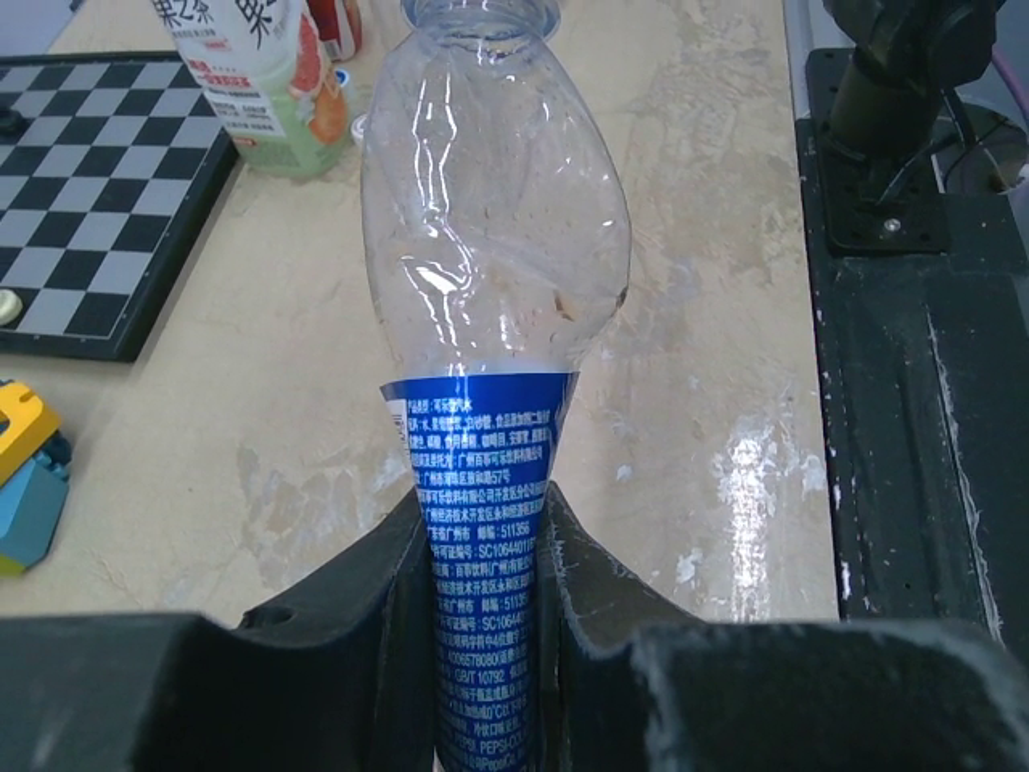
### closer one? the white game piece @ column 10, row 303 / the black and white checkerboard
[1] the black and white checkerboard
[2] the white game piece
2

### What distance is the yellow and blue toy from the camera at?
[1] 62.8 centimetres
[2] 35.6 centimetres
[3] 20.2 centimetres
2

